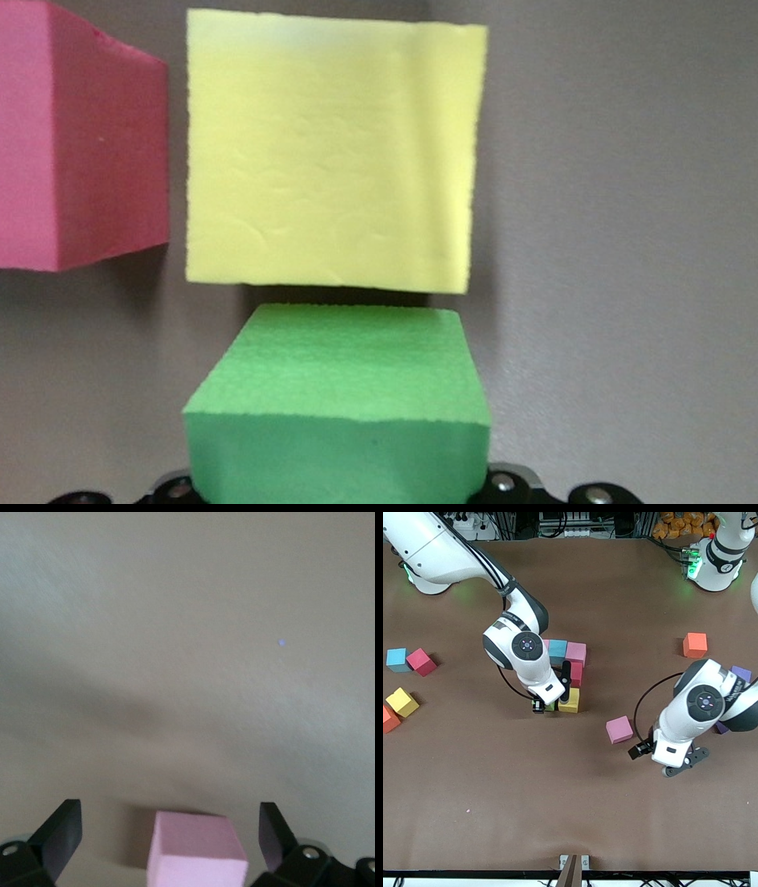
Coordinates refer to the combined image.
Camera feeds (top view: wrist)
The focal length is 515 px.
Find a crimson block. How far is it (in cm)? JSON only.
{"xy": [55, 130], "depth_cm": 10.9}
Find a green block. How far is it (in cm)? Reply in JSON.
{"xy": [340, 434], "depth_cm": 9.6}
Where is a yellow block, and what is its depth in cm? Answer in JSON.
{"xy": [330, 151], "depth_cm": 10.8}
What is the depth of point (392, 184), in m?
0.109
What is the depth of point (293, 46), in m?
0.105
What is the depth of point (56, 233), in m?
0.111
